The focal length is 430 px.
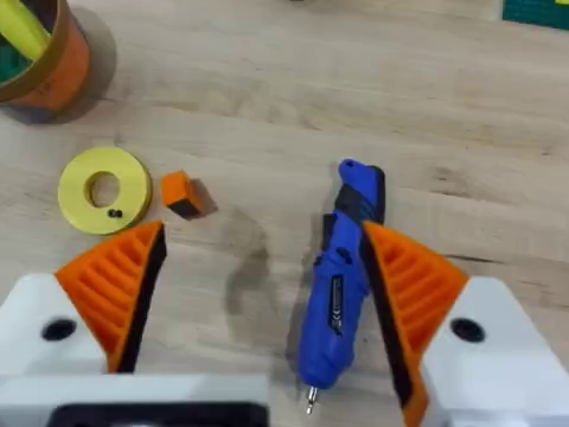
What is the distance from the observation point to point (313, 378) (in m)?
0.372

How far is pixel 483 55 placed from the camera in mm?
460

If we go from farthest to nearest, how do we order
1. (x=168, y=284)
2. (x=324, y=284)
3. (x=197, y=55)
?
(x=197, y=55) > (x=168, y=284) > (x=324, y=284)

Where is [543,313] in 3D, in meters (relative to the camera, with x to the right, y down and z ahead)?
(0.240, 0.093, 0.424)

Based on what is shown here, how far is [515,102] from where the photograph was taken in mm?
454

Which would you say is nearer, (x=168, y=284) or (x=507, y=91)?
(x=168, y=284)

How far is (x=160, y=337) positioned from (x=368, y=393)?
7.89 inches

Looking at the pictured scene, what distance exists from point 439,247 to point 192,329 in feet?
0.819

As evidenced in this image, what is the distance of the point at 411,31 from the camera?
1.516 feet

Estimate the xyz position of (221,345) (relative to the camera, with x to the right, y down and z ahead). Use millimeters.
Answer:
(-61, 126, 411)

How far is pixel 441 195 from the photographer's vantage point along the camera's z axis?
0.438 metres

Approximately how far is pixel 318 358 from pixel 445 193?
20.3cm

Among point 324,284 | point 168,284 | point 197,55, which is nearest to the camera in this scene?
point 324,284

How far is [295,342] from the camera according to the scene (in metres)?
0.413

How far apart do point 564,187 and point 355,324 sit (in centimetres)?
25.0

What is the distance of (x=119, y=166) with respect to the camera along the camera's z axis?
0.417 meters

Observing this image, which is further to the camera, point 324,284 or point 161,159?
point 161,159

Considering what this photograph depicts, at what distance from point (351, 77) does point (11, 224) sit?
0.380 metres

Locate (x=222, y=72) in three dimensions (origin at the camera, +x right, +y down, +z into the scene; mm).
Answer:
(-66, -148, 451)

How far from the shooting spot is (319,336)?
374mm

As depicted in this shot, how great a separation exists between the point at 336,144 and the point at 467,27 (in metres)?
0.187

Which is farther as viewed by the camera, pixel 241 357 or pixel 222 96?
pixel 222 96

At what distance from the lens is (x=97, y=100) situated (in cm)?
44.3
